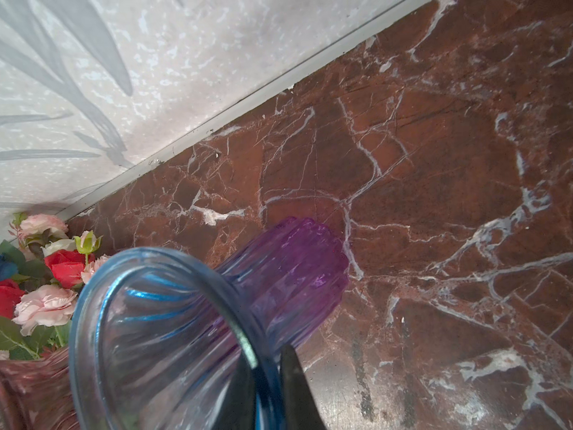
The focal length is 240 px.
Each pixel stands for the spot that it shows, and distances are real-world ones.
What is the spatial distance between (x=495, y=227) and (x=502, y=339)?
99 millimetres

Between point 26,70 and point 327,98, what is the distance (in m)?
0.29

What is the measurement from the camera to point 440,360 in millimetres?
258

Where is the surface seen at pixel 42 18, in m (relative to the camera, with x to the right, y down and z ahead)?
(-0.182, -0.137, 0.165)

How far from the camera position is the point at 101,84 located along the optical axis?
0.23 meters

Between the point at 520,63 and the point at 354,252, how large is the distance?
218mm

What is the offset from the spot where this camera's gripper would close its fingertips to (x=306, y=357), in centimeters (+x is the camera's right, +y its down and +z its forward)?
(3.2, 11.1, 20.2)

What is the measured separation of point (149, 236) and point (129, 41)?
249 mm

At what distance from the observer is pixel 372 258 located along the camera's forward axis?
0.902ft

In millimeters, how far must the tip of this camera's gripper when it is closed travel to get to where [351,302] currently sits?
209

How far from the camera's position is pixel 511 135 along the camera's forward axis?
242 mm

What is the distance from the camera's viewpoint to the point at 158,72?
24.7cm

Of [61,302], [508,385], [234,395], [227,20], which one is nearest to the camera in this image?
[234,395]

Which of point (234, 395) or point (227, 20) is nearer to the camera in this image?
point (234, 395)

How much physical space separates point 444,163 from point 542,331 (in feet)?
0.54

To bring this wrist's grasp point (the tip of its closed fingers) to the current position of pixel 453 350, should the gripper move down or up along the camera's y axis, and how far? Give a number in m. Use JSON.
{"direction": "down", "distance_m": 0.075}

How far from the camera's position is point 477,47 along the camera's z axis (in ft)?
0.82

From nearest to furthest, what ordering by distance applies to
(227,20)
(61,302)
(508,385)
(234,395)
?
(234,395) → (227,20) → (508,385) → (61,302)

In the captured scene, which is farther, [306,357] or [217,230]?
[217,230]

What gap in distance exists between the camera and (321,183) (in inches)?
11.40

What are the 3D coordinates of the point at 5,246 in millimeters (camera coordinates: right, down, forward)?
(-439, 46, 338)

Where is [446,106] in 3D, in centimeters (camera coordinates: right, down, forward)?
(15.7, -10.0, 25.5)

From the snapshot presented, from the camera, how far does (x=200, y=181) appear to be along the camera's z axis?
336mm

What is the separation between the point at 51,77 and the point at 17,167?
182 mm

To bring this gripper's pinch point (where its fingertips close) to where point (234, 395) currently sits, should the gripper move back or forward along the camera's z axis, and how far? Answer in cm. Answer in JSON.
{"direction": "back", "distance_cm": 2.8}

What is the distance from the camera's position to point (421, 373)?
0.26 meters

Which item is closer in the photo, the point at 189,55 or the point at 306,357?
the point at 189,55
